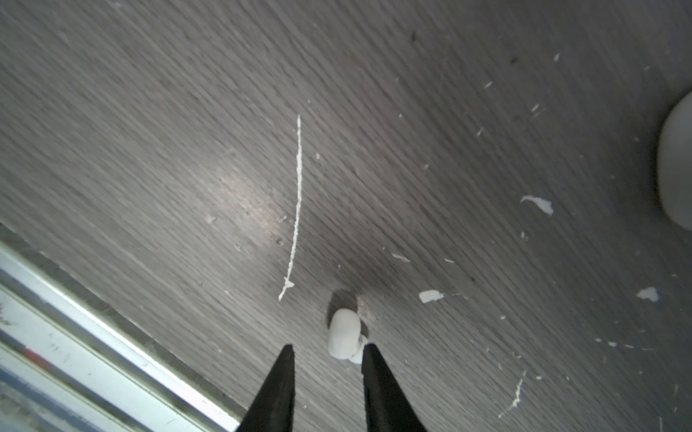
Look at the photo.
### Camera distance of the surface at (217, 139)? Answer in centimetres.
10.0cm

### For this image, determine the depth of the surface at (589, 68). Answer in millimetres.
93mm

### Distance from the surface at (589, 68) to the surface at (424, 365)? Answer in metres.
0.140m

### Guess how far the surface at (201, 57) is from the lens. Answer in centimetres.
9.3cm

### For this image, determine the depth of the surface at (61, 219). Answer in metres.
0.109m

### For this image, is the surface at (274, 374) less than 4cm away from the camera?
no

